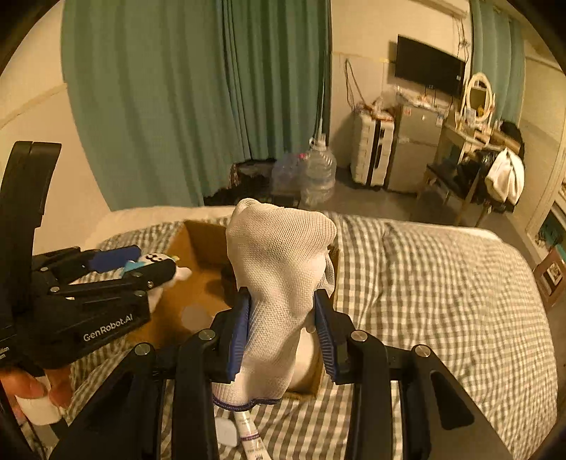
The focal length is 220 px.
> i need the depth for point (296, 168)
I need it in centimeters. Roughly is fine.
170cm
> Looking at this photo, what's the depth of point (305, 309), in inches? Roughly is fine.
4in
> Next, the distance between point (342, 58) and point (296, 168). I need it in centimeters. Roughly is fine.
112cm
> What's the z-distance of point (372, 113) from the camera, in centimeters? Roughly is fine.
139cm
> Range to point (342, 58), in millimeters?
1355mm
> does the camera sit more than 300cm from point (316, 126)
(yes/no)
no
